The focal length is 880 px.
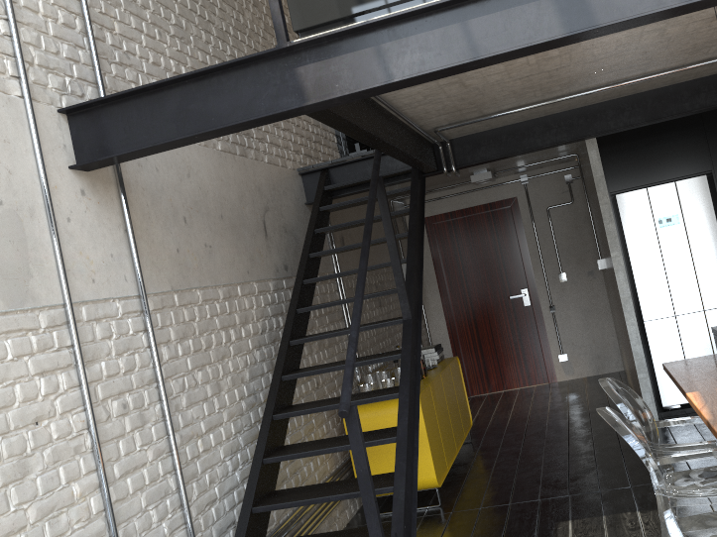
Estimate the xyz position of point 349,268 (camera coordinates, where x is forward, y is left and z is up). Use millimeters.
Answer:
(7492, 76, 5)

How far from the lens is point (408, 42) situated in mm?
3189

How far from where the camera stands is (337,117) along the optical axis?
3.62 metres

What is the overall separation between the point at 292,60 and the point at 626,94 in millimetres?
3463

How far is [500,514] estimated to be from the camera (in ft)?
18.0

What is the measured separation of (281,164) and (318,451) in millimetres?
2657

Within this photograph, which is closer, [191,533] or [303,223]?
[191,533]

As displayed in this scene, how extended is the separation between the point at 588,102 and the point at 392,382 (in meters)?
2.36

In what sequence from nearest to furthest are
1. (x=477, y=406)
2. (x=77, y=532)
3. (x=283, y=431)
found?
(x=77, y=532)
(x=283, y=431)
(x=477, y=406)

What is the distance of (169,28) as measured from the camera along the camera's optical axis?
4.74 meters

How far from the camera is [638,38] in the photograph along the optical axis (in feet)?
14.1

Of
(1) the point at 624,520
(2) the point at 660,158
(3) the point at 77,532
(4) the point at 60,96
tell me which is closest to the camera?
(3) the point at 77,532

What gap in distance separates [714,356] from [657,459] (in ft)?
6.68

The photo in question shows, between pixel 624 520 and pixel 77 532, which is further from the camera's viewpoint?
pixel 624 520

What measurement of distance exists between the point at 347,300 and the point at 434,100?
1.24 m

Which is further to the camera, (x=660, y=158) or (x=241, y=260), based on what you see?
(x=660, y=158)

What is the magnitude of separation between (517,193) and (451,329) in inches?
70.4

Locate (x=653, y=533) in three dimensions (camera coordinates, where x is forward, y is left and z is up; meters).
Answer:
(4.58, -1.53, -1.37)

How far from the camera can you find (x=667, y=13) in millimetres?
2971

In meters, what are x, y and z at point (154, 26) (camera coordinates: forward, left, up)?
(4.57, 1.07, 1.27)

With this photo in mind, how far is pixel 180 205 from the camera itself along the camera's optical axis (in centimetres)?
441

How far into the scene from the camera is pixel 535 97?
17.6 feet

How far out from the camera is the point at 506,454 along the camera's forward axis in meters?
7.09
